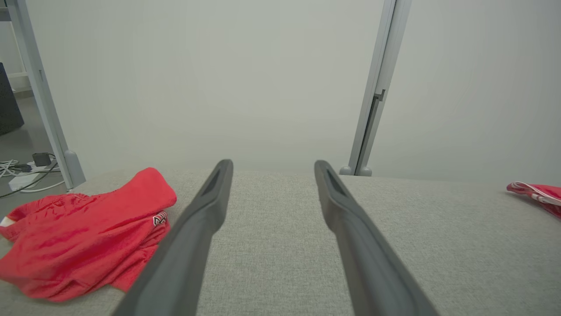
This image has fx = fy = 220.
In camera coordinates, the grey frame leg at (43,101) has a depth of 0.656 metres.
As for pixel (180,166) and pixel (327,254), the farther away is pixel (180,166).
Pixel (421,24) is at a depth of 0.555 metres.
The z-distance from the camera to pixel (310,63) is 0.606 metres.
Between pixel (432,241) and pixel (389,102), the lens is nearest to pixel (432,241).
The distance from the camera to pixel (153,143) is 0.721 metres.
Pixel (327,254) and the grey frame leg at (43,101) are 0.958 metres apart.
